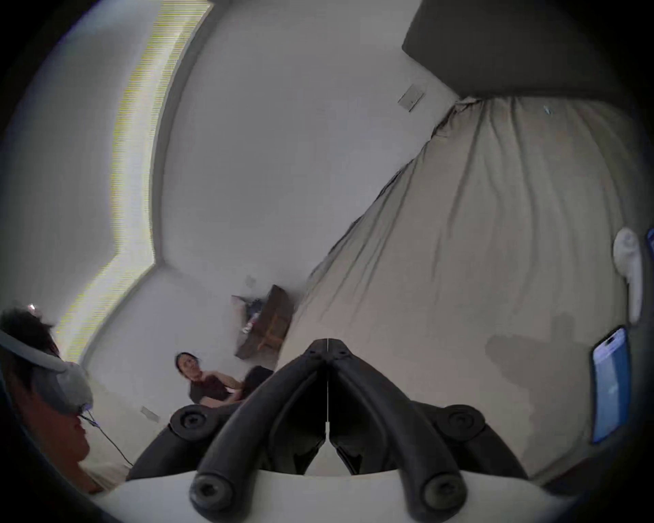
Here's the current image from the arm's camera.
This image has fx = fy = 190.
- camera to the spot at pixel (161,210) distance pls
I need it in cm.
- About 165.3 cm.
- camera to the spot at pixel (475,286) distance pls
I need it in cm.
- About 33.8 cm.
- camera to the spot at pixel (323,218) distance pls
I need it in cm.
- About 147.7 cm.
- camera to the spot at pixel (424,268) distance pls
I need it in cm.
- About 52.2 cm.
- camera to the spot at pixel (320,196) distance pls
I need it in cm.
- About 136.9 cm.
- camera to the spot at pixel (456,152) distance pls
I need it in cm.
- About 62.6 cm.
